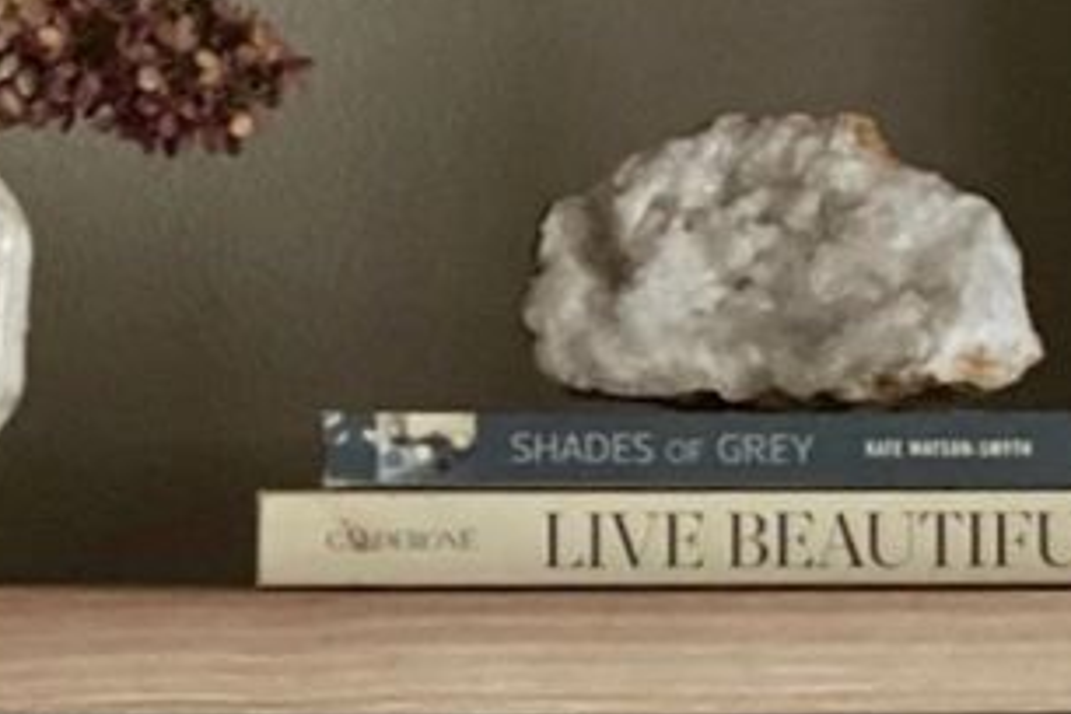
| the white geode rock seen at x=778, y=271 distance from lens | 2.09 metres. |
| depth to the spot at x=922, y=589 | 2.04 metres. |
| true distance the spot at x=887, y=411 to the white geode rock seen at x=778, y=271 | 0.05 metres. |
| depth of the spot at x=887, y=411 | 2.07 metres. |
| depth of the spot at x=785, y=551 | 2.05 metres. |
